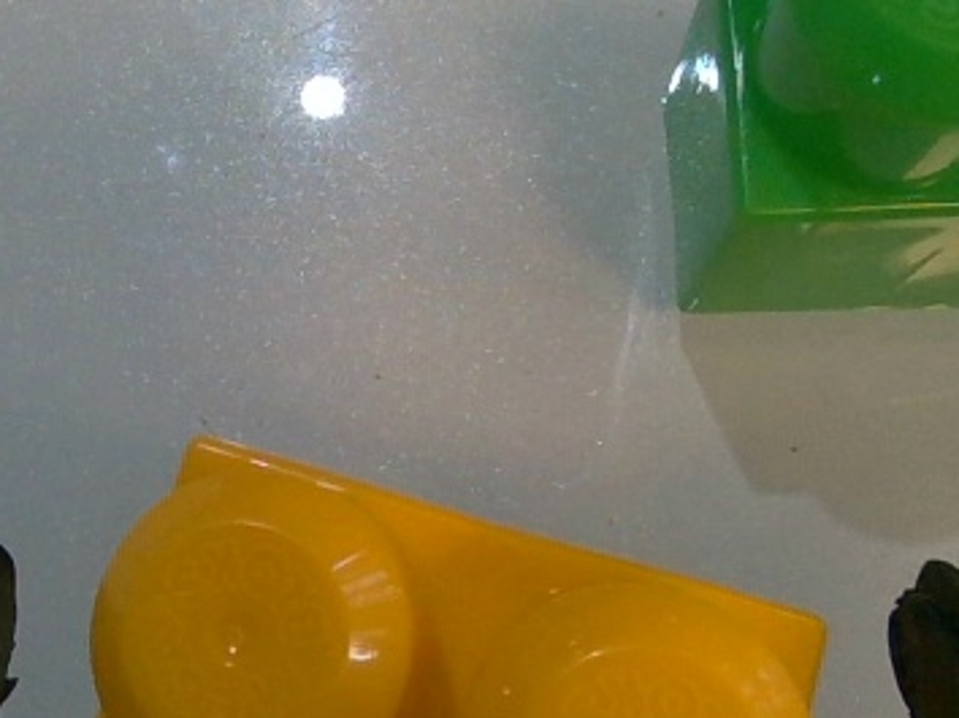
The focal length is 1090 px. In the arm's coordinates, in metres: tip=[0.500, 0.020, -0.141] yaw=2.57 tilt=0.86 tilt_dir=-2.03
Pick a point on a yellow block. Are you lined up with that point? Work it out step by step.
Yellow block: pixel (423, 684)
Where the gripper would land if lowered straight down: (446, 586)
Gap right in the image ~ -0.002 m
Gap up in the image ~ -0.010 m
Image right, in the arm's axes = (cos(yaw), sin(yaw)) = (cos(2.57), sin(2.57)) = (-0.841, 0.541)
Image up, in the arm's axes = (-sin(yaw), cos(yaw)) = (-0.541, -0.841)
Move = gap right * image right + gap up * image up = -0.002 * (-0.841, 0.541) + (-0.010) * (-0.541, -0.841) = (0.007, 0.007) m
New position = tip + move = (0.500, 0.020) + (0.007, 0.007) = (0.507, 0.027) m
Distance to move = sqrt(0.007**2 + 0.007**2) = 0.010 m
Lined up (within 0.02 m)? 0.010 < 0.02, so yes
